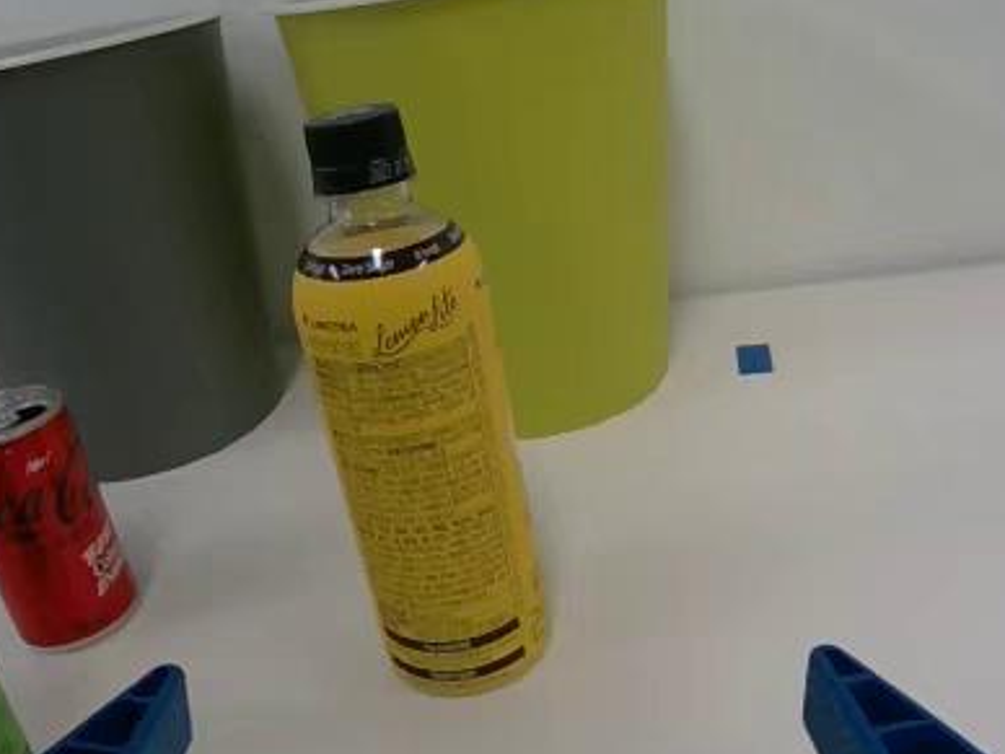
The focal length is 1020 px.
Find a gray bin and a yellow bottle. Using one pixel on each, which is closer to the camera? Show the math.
Gray bin: pixel (104, 237), depth ≈ 50.7 cm
Yellow bottle: pixel (420, 428), depth ≈ 32.6 cm
Depths: 32.6 < 50.7
Answer: yellow bottle
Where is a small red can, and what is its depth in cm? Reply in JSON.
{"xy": [32, 511], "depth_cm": 40.5}
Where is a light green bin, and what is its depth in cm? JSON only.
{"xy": [519, 182], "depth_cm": 47.2}
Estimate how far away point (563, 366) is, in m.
0.53
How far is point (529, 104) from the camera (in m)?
0.45
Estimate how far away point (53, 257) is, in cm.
50.4
